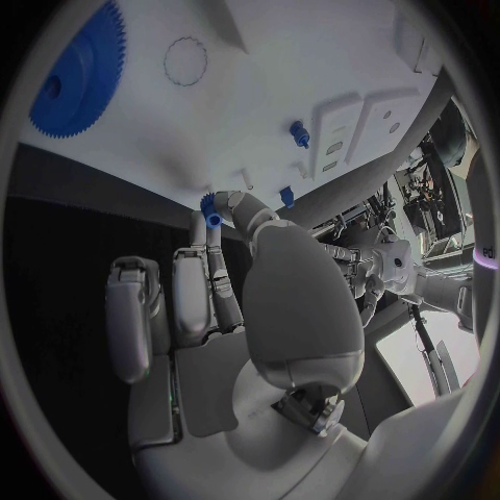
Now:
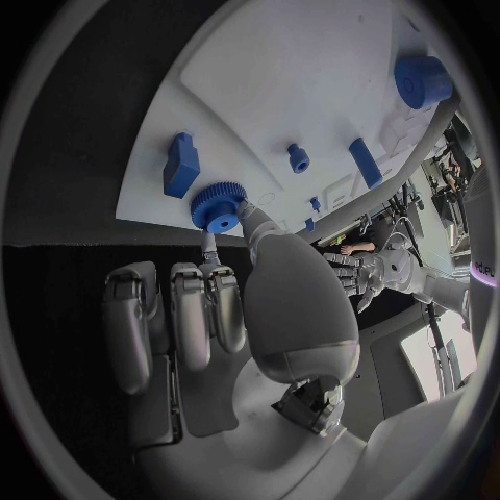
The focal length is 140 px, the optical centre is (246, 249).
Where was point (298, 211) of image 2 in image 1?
[268, 156]
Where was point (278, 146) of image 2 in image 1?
moved
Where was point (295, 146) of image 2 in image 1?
moved
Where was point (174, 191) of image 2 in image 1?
moved
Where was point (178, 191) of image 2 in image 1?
moved
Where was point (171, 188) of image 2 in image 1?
moved
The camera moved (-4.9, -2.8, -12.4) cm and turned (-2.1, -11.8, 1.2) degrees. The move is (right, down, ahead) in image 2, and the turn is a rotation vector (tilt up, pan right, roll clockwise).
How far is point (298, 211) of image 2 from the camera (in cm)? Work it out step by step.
Same point in image 1: (268, 156)
Lens distortion: too large to triangulate
Depth ≈ 24.8 cm
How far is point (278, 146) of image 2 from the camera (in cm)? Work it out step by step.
Same point in image 1: it moved, so can't triangulate
Depth ≈ 8.3 cm
